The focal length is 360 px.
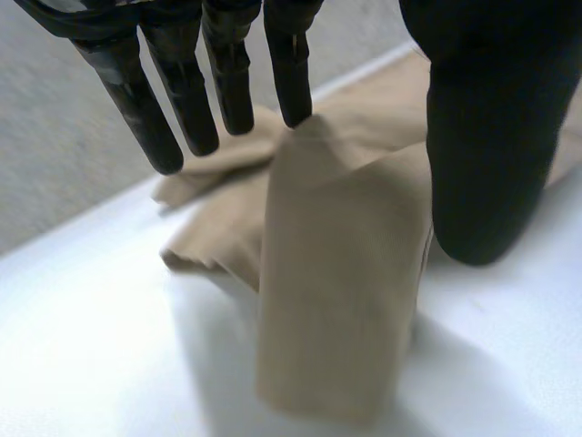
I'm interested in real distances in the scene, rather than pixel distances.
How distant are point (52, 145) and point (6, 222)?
0.145 meters

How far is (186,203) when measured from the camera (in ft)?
1.705

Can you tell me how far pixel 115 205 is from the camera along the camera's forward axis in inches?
23.67

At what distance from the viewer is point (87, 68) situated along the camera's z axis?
565 mm

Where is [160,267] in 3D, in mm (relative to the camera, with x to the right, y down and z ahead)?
(-151, 53, 411)

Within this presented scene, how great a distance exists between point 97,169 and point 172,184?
17.9 centimetres

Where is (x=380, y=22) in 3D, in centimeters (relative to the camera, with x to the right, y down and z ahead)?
(19.6, -43.9, 78.1)

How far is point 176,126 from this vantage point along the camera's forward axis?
2.112ft

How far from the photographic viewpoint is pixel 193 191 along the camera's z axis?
0.525m

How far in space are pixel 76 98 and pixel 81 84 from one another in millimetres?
24

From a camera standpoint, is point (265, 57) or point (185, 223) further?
point (265, 57)

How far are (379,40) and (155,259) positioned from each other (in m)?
0.682

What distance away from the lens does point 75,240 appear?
1.765ft

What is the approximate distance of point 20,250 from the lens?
568mm

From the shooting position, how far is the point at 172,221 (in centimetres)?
48.8
